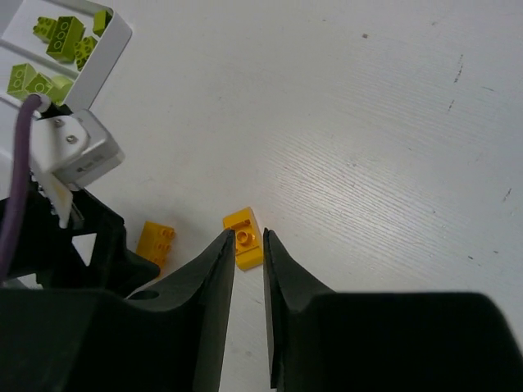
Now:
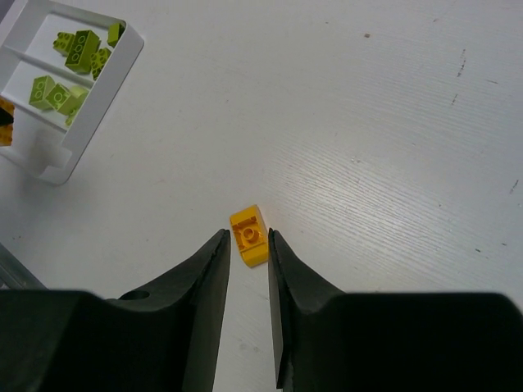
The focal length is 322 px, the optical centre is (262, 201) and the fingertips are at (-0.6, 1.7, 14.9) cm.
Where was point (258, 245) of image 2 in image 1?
[251, 249]
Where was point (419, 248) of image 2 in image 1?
[413, 254]
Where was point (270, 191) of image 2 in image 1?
[264, 193]
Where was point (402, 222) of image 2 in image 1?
[397, 228]
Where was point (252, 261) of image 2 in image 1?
[246, 264]
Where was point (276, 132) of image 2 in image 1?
[271, 132]
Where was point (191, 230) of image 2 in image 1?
[182, 232]
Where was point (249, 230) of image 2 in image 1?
[243, 233]
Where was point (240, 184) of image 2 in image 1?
[233, 185]
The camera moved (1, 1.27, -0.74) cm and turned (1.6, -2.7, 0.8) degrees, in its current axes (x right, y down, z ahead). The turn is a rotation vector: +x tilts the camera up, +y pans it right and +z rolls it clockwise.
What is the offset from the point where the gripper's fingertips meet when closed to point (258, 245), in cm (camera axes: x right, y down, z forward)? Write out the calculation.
Same point in image 1: (251, 249)
Lens distortion: small
Corrected for the turn = (251, 249) rotated by (-1.6, 2.7, -0.8) degrees = (267, 258)
Shift in y = 258 − 245 = 13 px
Pixels from centre = 258 − 201 = 57 px
Depth = (focal length × move down − pixels from centre × move ahead) ÷ shift = (322 × 1.27 − 57 × (-0.74)) ÷ 13 = (408.94 − (-42.18)) ÷ 13 = 451.12 ÷ 13 = 34.7 cm
Right of the camera = (x − centre x) × depth ÷ focal length = (258 − 262) × 34.7 ÷ 322 = -0.4 cm
Down from the camera = (y − centre y) × depth ÷ focal length = (245 − 201) × 34.7 ÷ 322 = 4.7 cm
From the fingertips = (right, down, depth) − fingertips = (-0.4, 4.7, 34.7) − (-0.6, 1.7, 14.9) = (0.2, 3.0, 19.8) cm
Is that point where the fingertips would close? no
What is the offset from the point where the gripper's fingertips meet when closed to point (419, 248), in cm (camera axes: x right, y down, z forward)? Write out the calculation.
Same point in image 1: (413, 254)
Lens distortion: small
Corrected for the turn = (413, 254) rotated by (-1.6, 2.7, -0.8) degrees = (434, 262)
Shift in x = 434 − 419 = 15 px
Pixels from centre = 434 − 262 = 172 px
Depth = (focal length × move right − pixels from centre × move ahead) ÷ shift = (322 × 1 − 172 × (-0.74)) ÷ 15 = (322 − (-127.28)) ÷ 15 = 449.28 ÷ 15 = 30.0 cm
Right of the camera = (x − centre x) × depth ÷ focal length = (419 − 262) × 30.0 ÷ 322 = 14.6 cm
Down from the camera = (y − centre y) × depth ÷ focal length = (248 − 201) × 30.0 ÷ 322 = 4.4 cm
From the fingertips = (right, down, depth) − fingertips = (14.6, 4.4, 30.0) − (-0.6, 1.7, 14.9) = (15.2, 2.7, 15.1) cm
Is that point where the fingertips would close? no
